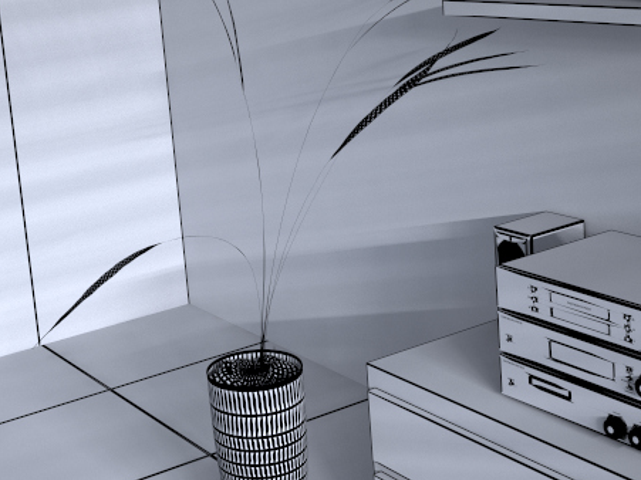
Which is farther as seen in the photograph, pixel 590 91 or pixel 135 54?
pixel 135 54

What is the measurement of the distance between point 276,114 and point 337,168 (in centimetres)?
33

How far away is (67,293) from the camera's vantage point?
14.3 feet

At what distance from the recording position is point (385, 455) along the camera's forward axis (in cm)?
280

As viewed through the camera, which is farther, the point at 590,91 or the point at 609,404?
the point at 590,91

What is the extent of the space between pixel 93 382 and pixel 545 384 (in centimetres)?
189

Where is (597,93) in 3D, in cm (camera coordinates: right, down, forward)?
(61, -33, 283)

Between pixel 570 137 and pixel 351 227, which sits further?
pixel 351 227

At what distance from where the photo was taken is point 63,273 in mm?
4329

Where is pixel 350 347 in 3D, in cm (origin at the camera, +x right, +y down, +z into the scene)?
(9, 32, 386)

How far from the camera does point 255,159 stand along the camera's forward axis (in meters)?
4.06

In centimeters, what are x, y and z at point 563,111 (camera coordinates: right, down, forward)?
(55, -30, 293)

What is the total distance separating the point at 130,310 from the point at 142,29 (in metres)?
1.01

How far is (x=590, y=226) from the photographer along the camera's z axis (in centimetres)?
295

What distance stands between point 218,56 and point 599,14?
191cm

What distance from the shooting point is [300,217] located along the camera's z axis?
3.92 metres

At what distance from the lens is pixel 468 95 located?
3173 mm

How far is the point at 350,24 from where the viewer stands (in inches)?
137

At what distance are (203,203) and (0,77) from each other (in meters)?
0.84

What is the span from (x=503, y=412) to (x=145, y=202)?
2.22 metres

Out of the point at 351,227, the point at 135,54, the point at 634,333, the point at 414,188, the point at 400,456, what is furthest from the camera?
the point at 135,54

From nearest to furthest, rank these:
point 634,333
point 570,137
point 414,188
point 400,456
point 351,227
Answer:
1. point 634,333
2. point 400,456
3. point 570,137
4. point 414,188
5. point 351,227

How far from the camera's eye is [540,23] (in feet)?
9.58
